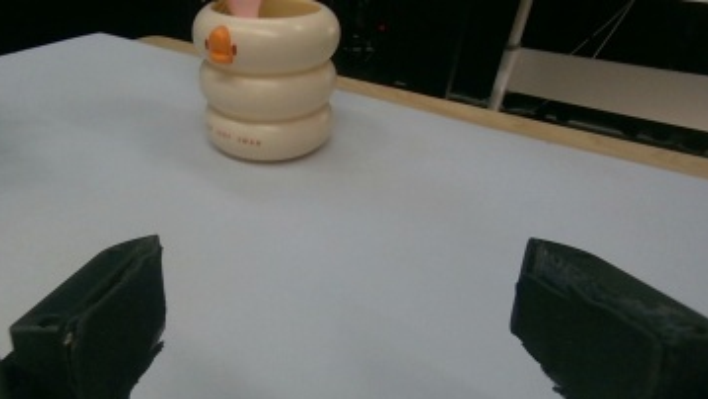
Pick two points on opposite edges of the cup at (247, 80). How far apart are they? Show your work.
Physical size: about 9.5 cm
Opposite edges: (200, 80), (334, 80)
Apparent size = 334 - 200 = 134 px
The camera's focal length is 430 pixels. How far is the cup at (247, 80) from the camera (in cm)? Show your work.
Distance from the camera = focal length * physical size / apparent size = 430 * 9.5 / 134 = 30.5 cm
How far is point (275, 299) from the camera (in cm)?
21.7
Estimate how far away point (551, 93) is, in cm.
149.1
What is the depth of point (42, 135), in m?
0.36
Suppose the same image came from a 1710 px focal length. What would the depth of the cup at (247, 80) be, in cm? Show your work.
Distance from the camera = focal length * physical size / apparent size = 1710 * 9.5 / 134 = 121.2 cm
